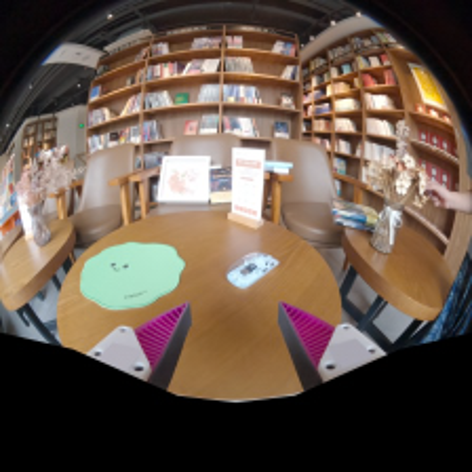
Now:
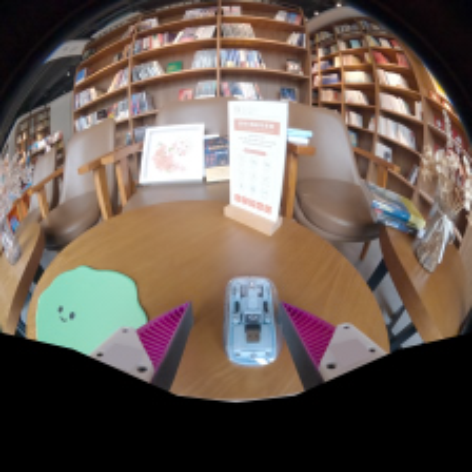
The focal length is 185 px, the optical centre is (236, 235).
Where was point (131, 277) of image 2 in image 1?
[171, 245]
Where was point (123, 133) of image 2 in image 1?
[136, 157]
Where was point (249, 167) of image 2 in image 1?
[244, 187]
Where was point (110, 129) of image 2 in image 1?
[130, 152]
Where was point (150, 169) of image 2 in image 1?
[166, 191]
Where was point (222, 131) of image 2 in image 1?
[224, 163]
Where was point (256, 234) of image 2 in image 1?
[247, 228]
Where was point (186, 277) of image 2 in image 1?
[207, 245]
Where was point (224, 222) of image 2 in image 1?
[227, 223]
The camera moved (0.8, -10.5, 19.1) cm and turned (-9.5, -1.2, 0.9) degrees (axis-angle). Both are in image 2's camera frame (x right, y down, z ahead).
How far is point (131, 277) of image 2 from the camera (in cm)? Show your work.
In image 1: (171, 245)
Lens distortion: too large to triangulate
Depth: about 23.6 cm
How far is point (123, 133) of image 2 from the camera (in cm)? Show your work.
In image 1: (136, 157)
Lens distortion: too large to triangulate
Depth: about 157.4 cm
